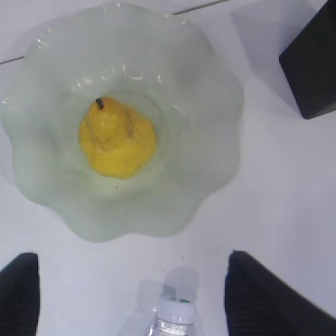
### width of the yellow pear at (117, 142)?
7.0 cm

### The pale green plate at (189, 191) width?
21.0 cm

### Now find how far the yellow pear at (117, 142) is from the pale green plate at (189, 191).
8.2 cm

